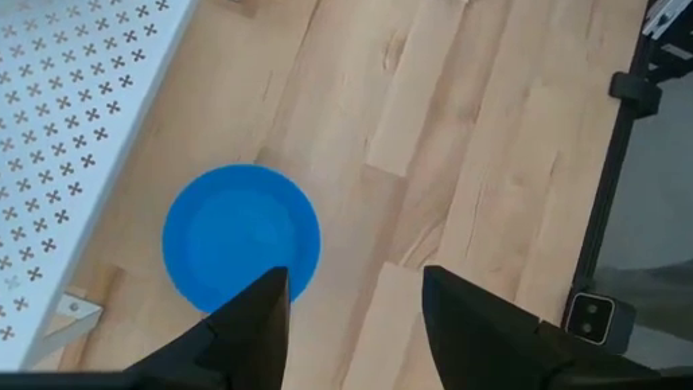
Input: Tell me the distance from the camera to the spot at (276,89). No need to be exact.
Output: about 16 inches
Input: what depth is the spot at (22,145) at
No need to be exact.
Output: about 9 inches
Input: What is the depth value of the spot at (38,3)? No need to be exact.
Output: about 9 inches
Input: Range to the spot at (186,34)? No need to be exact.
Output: about 15 inches
